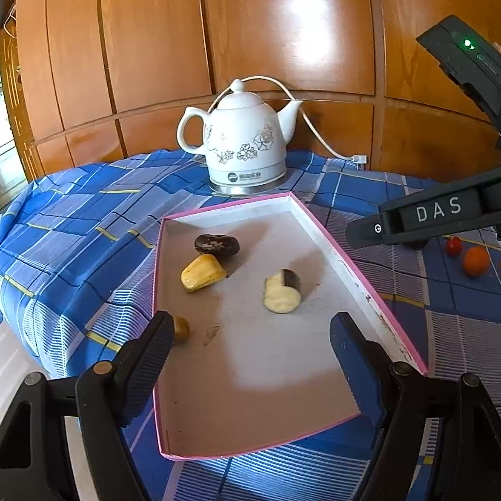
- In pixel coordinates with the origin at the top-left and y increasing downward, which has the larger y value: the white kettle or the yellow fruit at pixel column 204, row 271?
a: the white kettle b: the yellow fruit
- b
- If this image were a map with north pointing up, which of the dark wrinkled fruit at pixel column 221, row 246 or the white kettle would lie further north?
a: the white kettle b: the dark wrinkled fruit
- a
